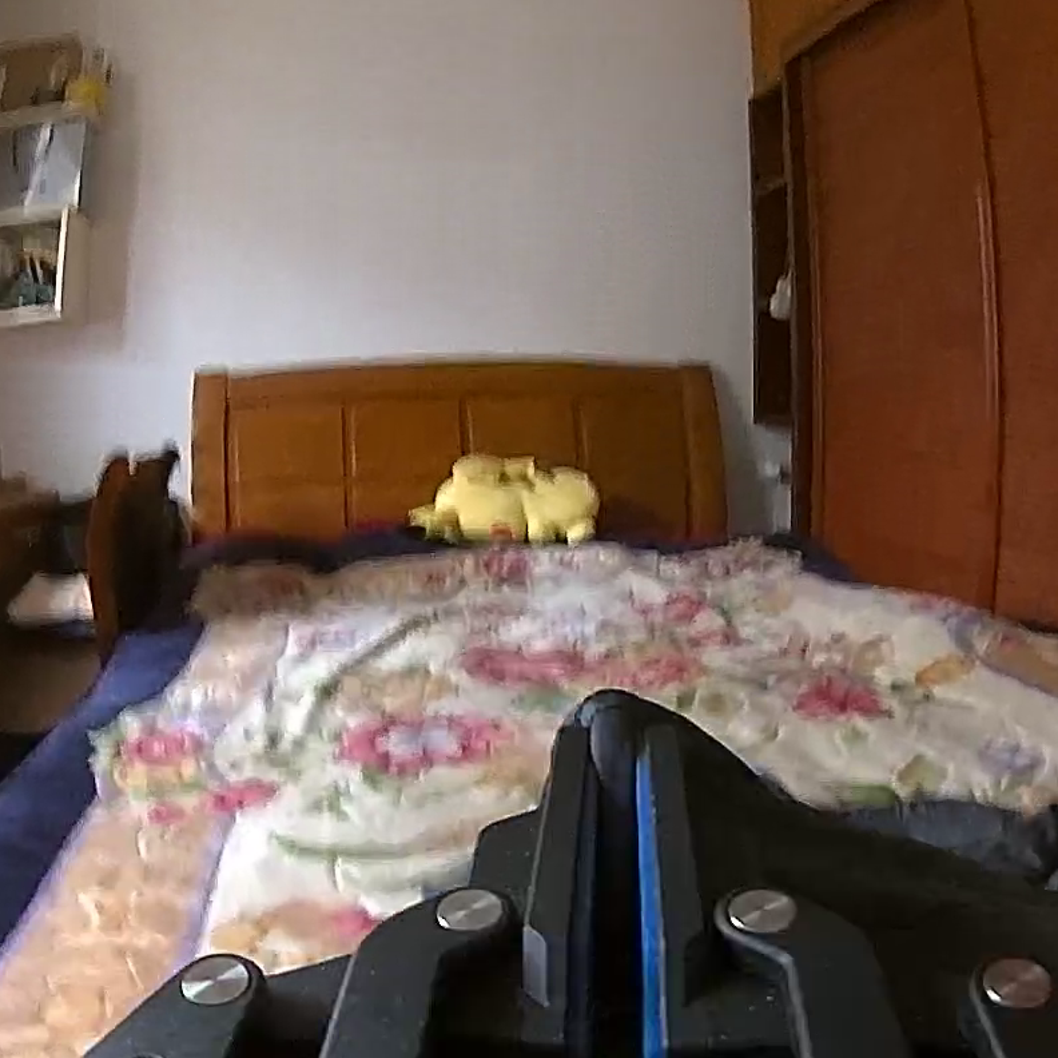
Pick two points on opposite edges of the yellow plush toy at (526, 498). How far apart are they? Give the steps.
Real size ≈ 38.4 cm
Endpoints: (436, 496), (598, 500)
Size in the image = sqrt((598 - 436)^2 + (500 - 496)^2) = 162 px
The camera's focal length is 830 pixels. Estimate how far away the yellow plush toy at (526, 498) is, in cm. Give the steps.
Depth = focal length * real size / size in the image = 830 * 38.4 / 162 = 196.7 cm
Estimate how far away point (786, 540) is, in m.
2.09
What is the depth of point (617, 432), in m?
2.20
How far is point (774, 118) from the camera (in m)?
2.12
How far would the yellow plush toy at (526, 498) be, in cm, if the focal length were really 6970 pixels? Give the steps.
Depth = focal length * real size / size in the image = 6970 * 38.4 / 162 = 1652.1 cm
